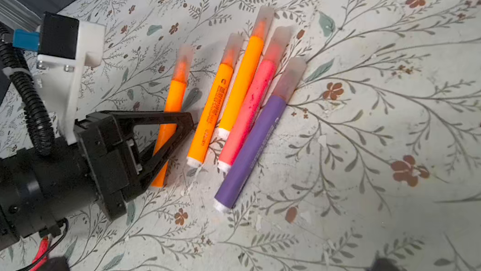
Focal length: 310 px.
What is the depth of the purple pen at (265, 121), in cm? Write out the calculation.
Physical size: about 13.4 cm
Edge pixels: (219, 210), (299, 57)
Size in the image = sqrt((299 - 219)^2 + (210 - 57)^2) = 173 px
Distance from the camera = focal length * physical size / size in the image = 310 * 13.4 / 173 = 24.0 cm
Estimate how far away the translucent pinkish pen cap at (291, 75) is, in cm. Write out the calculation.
Physical size: about 3.9 cm
Edge pixels: (280, 97), (302, 56)
Size in the image = sqrt((302 - 280)^2 + (97 - 56)^2) = 47 px
Distance from the camera = focal length * physical size / size in the image = 310 * 3.9 / 47 = 25.7 cm
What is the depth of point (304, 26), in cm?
28.8
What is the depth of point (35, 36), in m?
0.225
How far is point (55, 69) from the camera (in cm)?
22.6
